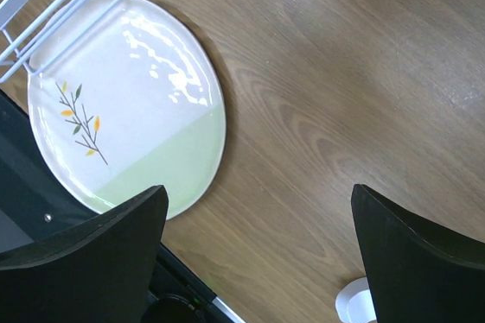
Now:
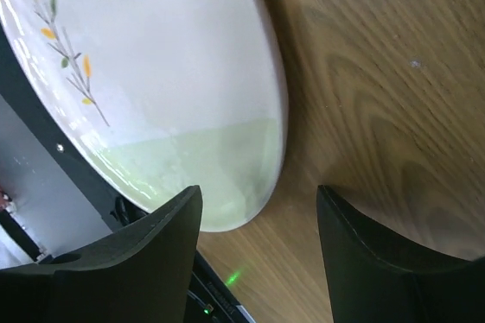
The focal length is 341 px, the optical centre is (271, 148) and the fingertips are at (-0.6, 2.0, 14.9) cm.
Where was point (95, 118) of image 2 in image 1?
[96, 163]
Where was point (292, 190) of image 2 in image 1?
[234, 152]
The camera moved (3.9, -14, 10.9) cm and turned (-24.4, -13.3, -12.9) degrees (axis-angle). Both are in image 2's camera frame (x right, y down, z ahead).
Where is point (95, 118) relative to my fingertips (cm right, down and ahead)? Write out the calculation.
Same point in image 1: (96, 163)
Lens distortion: small
Corrected for the turn = (96, 163) rotated by (24.4, 13.3, 12.9) degrees = (193, -15)
Shift in y = -15 - 118 = -133 px
Pixels from centre = -15 - 148 = -163 px
Depth = (focal length * move down - pixels from centre * move ahead) / shift = (341 * (-14) - (-163) * 10.9) / (-133) = (-4774 - (-1776.7)) / (-133) = -2997.3 / (-133) = 22.5 cm
Right of the camera = (x - centre x) * depth / focal length = (95 - 271) * 22.5 / 341 = -11.6 cm
Down from the camera = (y - centre y) * depth / focal length = (118 - 148) * 22.5 / 341 = -2.0 cm
Offset = (right, down, depth) - fingertips = (-11.6, -2.0, 22.5) - (-0.6, 2.0, 14.9) = (-11.0, -4.0, 7.6) cm
Between the fingers? no
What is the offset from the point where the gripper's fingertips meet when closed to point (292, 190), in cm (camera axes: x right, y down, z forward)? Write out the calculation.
Same point in image 1: (234, 152)
Lens distortion: small
Corrected for the turn = (234, 152) rotated by (24.4, 13.3, 12.9) degrees = (332, -1)
Shift in y = -1 - 190 = -191 px
Pixels from centre = -1 - 148 = -149 px
Depth = (focal length * move down - pixels from centre * move ahead) / shift = (341 * (-14) - (-149) * 10.9) / (-191) = (-4774 - (-1624.1)) / (-191) = -3149.9 / (-191) = 16.5 cm
Right of the camera = (x - centre x) * depth / focal length = (292 - 271) * 16.5 / 341 = 1.0 cm
Down from the camera = (y - centre y) * depth / focal length = (190 - 148) * 16.5 / 341 = 2.0 cm
Offset = (right, down, depth) - fingertips = (1.0, 2.0, 16.5) - (-0.6, 2.0, 14.9) = (1.6, 0.0, 1.6) cm
Between the fingers? maybe
